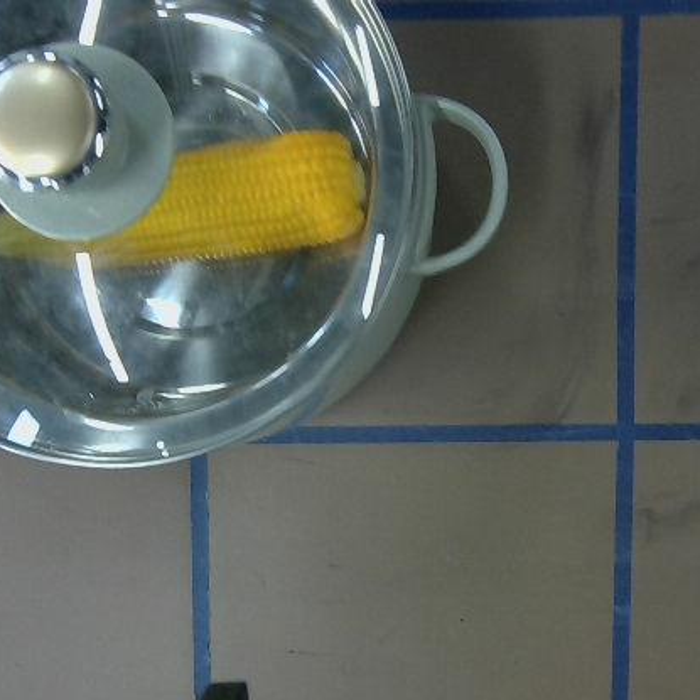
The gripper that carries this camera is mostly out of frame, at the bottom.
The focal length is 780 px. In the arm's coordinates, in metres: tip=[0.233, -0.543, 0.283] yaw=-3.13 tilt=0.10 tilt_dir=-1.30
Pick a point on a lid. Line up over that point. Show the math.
Lid: pixel (122, 285)
Going straight down, the gripper lands at: (460, 510)
Offset right in the picture ≈ -0.167 m
Offset up in the picture ≈ 0.121 m
Picture right, in the arm's axes = (cos(yaw), sin(yaw)) = (cos(-3.13), sin(-3.13)) = (-1.000, -0.012)
Picture up, in the arm's axes = (-sin(yaw), cos(yaw)) = (0.012, -1.000)
Move = offset right × picture right + offset up × picture up = -0.167 × (-1.000, -0.012) + 0.121 × (0.012, -1.000) = (0.168, -0.119) m
Target = tip + move = (0.233, -0.543) + (0.168, -0.119) = (0.401, -0.662) m
Length of the move = √(0.168² + (-0.119)²) = 0.206 m
Lined up before moving (within 0.02 m)? 0.206 ≥ 0.02, so no
